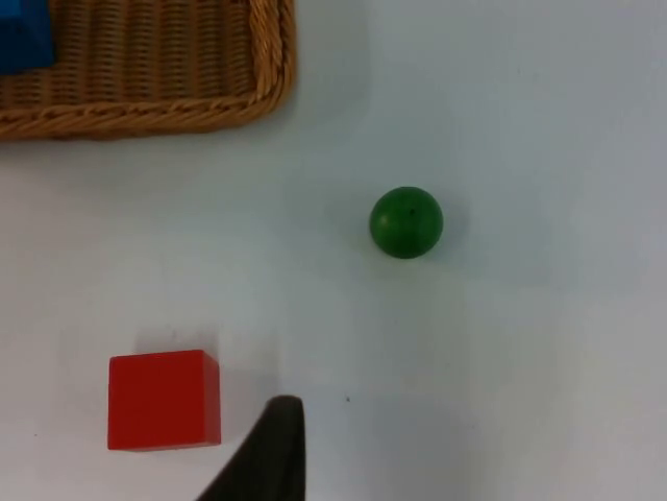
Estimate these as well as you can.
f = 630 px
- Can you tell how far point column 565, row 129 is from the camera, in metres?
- The depth is 0.430 m.
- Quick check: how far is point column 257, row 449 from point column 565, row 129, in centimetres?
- ~39.5 cm
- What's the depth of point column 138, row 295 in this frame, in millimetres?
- The depth is 399 mm.
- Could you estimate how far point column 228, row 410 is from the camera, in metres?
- I'd estimate 0.376 m.
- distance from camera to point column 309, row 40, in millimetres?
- About 456 mm from the camera.
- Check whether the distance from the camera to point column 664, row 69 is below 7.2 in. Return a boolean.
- False
